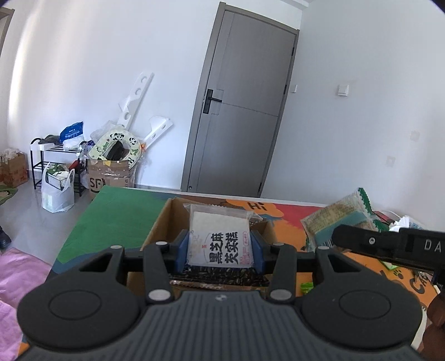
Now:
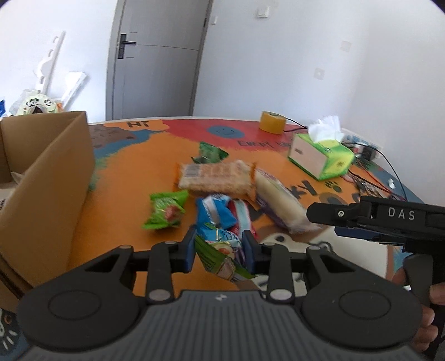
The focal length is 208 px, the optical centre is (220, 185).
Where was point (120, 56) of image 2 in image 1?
[205, 111]
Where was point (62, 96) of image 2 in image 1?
[146, 137]
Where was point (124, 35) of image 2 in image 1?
[211, 91]
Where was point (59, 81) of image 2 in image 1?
[143, 122]
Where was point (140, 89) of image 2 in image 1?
[220, 146]
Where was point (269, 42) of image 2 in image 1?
[347, 123]
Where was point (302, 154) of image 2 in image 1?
hidden
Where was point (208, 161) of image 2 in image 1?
hidden
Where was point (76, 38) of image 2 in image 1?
[164, 83]
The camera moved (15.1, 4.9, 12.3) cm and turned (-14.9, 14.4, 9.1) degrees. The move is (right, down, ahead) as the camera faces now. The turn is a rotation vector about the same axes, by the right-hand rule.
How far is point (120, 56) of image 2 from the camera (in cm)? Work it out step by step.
In image 1: (205, 111)
Lens distortion: too large to triangulate
Depth by eye ≈ 133.7 cm
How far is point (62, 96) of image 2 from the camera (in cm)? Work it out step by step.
In image 1: (146, 137)
Lens distortion: too large to triangulate
Depth by eye ≈ 120.0 cm
